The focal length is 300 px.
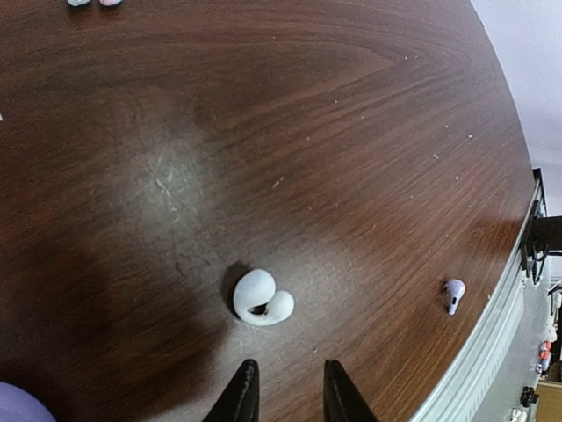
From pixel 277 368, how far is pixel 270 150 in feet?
0.347

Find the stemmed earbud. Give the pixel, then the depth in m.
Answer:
(452, 295), 0.210 m

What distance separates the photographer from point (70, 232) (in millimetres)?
90

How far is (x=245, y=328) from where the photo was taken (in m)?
0.125

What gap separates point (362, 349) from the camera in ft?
0.534

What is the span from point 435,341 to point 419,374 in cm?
3.1

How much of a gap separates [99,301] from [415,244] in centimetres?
19.3

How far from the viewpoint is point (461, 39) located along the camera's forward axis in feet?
1.064

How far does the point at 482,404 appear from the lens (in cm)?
28.0

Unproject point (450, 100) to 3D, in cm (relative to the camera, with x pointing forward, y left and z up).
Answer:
(26.0, -16.9, 12.4)

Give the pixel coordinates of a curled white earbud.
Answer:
(262, 296)

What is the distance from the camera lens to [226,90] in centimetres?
12.8

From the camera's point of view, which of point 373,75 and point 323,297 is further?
point 373,75

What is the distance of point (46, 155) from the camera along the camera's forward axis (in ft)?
0.279

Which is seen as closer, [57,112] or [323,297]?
[57,112]

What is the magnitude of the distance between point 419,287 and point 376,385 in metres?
0.076

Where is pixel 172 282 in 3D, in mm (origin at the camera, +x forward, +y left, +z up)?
(110, 46, -25)

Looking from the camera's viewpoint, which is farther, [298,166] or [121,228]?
[298,166]

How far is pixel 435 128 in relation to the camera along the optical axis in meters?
0.232
